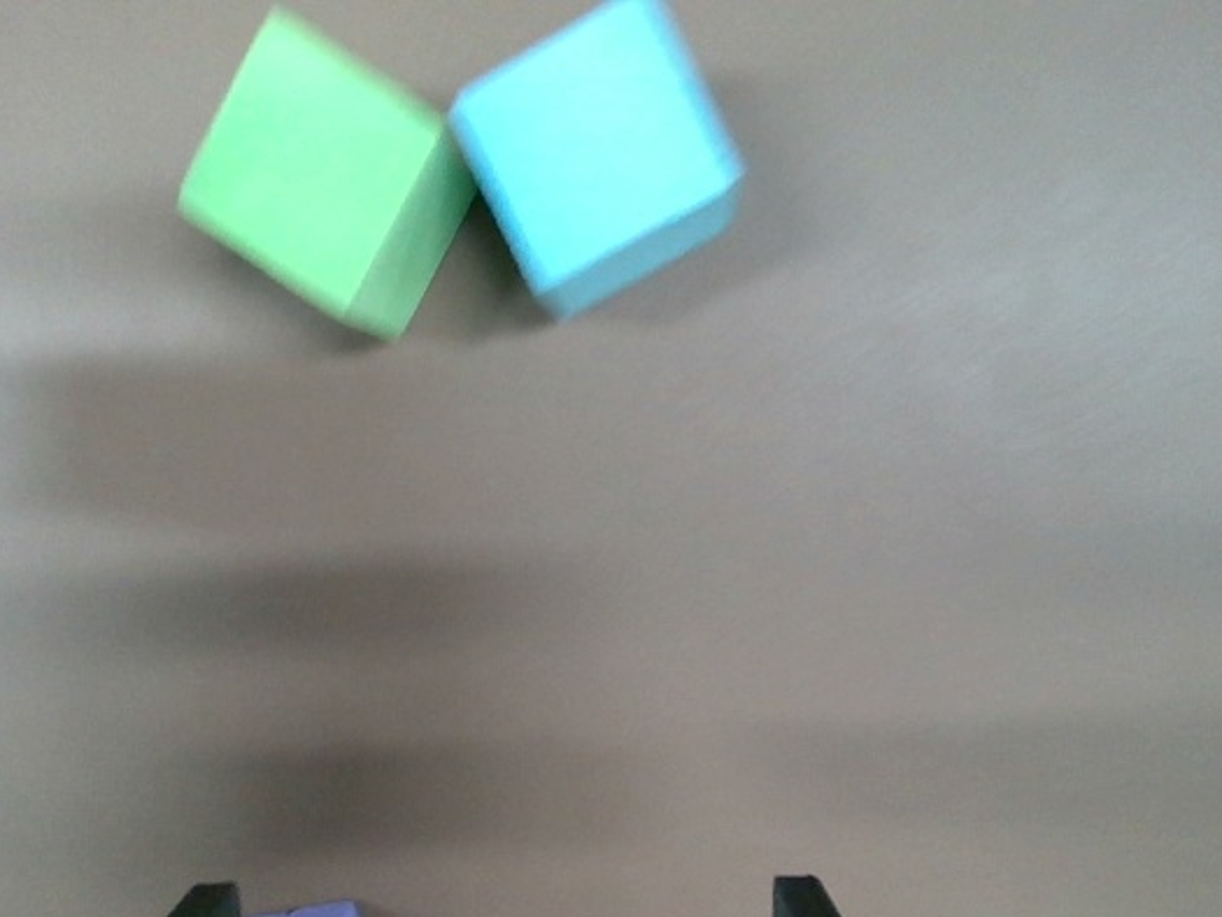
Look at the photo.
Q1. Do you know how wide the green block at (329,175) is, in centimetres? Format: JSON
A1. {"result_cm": 8}

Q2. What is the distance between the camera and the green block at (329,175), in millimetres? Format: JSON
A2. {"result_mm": 249}

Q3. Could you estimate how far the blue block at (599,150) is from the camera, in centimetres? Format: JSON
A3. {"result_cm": 24}

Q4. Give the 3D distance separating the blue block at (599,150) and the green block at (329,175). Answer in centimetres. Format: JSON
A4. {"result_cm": 8}

